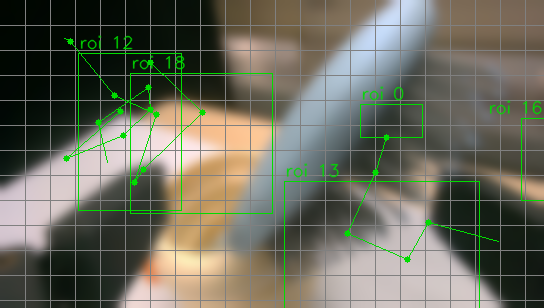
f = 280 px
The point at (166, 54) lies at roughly 1.34 m from the camera.
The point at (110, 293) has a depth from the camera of 0.06 m.
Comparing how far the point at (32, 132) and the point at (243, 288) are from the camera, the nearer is the point at (243, 288).
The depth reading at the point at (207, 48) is 1.42 m.
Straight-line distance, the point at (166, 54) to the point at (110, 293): 1.46 m.
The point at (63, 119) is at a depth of 1.06 m.
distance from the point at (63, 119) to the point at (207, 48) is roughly 0.72 m
